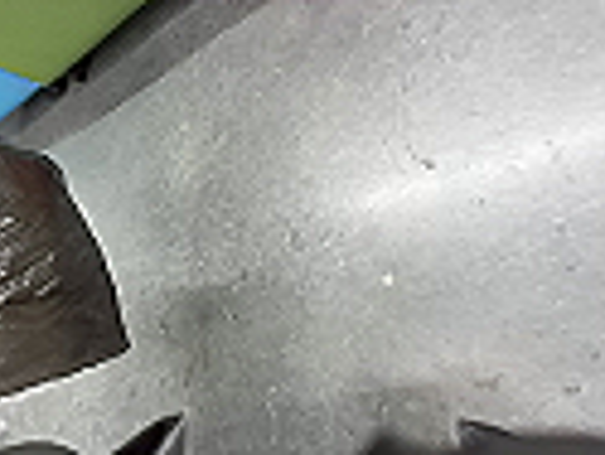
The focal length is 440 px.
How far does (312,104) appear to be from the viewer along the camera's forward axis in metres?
0.78

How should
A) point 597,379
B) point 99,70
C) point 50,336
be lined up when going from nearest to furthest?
point 50,336 < point 597,379 < point 99,70

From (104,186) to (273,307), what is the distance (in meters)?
0.64

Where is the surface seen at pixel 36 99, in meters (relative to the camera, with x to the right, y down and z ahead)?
(-0.914, -0.443, 1.421)

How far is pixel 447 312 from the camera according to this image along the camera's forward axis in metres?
0.59

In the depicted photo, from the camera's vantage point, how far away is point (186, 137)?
946 millimetres

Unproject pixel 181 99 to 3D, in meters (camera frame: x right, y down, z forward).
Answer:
(-0.278, -0.296, 0.982)

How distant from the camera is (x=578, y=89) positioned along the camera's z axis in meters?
0.57

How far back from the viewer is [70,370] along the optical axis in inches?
18.82

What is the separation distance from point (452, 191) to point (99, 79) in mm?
1056

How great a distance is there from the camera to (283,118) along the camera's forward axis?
80.5 cm

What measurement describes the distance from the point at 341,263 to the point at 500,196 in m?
0.24

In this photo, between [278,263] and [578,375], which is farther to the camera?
[278,263]

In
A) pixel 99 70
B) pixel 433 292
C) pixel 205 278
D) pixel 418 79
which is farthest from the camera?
pixel 99 70

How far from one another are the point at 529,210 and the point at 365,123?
0.27 meters

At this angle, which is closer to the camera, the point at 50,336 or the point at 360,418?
the point at 50,336

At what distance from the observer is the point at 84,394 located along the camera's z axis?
98.0 centimetres

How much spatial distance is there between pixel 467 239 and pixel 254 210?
0.37m

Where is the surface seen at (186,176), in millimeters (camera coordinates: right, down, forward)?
(-250, -110, 922)

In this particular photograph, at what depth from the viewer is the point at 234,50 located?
2.990 feet

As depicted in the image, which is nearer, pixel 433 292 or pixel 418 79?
pixel 433 292

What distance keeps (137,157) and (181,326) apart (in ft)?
1.46

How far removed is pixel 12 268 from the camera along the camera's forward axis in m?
0.44
